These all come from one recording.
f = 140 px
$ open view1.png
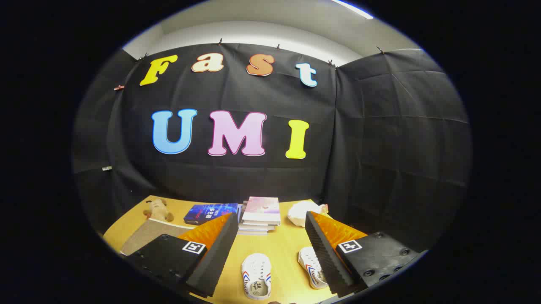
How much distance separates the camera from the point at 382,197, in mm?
692
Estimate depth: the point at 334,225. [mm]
100
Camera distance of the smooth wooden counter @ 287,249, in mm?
417
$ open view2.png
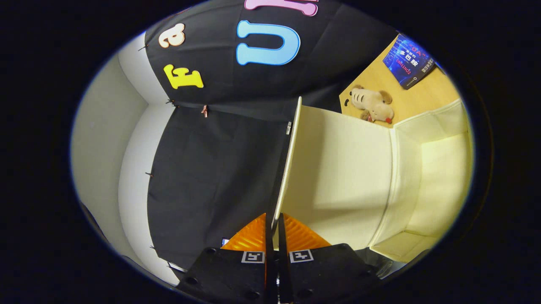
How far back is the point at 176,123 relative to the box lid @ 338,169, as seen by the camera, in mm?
793
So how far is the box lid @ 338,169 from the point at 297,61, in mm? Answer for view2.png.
683
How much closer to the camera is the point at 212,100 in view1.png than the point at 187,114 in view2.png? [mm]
279
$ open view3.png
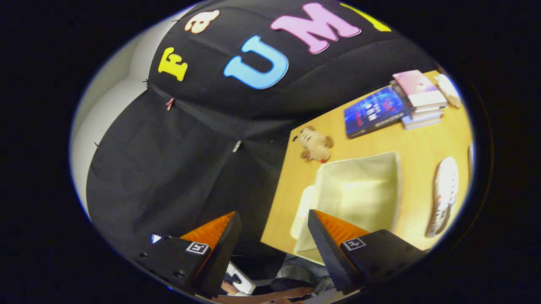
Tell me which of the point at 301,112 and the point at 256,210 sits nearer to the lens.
point at 301,112
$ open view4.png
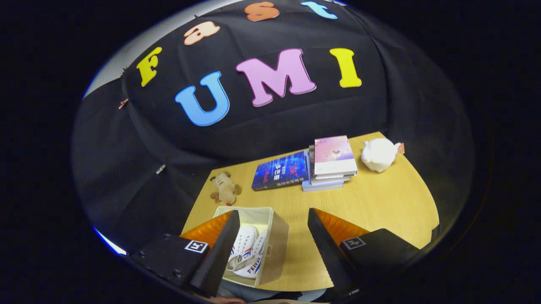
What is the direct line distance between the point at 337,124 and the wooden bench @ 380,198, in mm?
546
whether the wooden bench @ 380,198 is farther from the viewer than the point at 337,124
No.
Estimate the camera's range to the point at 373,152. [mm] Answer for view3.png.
381
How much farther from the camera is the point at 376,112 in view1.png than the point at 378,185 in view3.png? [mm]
438
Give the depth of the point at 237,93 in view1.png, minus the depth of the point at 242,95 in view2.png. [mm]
-127
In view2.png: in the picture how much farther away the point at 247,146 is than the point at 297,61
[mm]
453
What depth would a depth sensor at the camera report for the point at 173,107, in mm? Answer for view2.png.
1026
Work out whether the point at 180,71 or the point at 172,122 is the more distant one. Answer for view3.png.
point at 172,122
